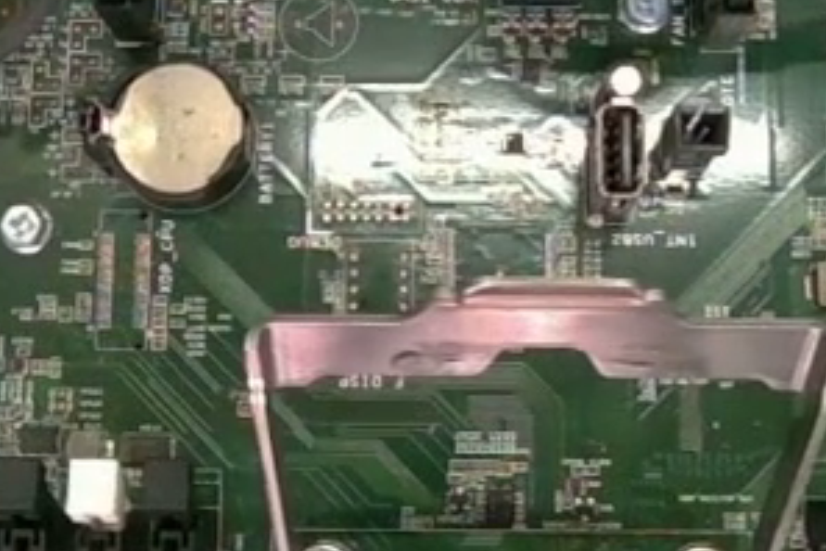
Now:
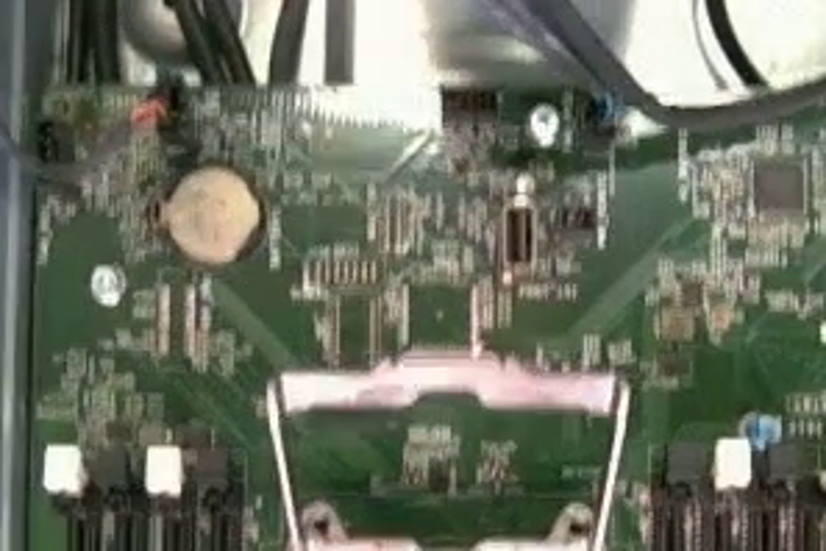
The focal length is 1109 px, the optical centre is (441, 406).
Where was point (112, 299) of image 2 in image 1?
[32, 249]
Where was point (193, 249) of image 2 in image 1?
[147, 176]
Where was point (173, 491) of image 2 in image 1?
[109, 519]
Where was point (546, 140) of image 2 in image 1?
[648, 30]
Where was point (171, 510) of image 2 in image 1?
[107, 549]
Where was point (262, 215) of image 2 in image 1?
[248, 130]
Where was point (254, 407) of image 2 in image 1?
[233, 402]
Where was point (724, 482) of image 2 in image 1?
out of view
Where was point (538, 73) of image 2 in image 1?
out of view
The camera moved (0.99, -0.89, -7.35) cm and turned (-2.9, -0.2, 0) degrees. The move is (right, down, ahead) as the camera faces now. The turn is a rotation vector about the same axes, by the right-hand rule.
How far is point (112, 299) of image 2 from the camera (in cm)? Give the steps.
Same point in image 1: (32, 249)
Lens distortion: small
Corrected for the turn = (32, 249) rotated by (2.9, 0.2, 0) degrees = (33, 192)
Parallax in y = 192 − 299 = -107 px
Pixels from centre = 192 − 406 = -214 px
Depth = (focal length × move down − pixels from centre × move ahead) ÷ parallax = (1109 × (-0.89) − (-214) × (-7.35)) ÷ (-107) = (-987.01 − 1572.9) ÷ (-107) = -2559.91 ÷ (-107) = 23.9 cm
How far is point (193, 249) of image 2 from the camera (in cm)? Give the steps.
Same point in image 1: (147, 176)
Lens distortion: small
Corrected for the turn = (147, 176) rotated by (2.9, 0.2, 0) degrees = (148, 117)
Parallax in y = 117 − 249 = -132 px
Pixels from centre = 117 − 406 = -289 px
Depth = (focal length × move down − pixels from centre × move ahead) ÷ parallax = (1109 × (-0.89) − (-289) × (-7.35)) ÷ (-132) = (-987.01 − 2124.15) ÷ (-132) = -3111.16 ÷ (-132) = 23.6 cm
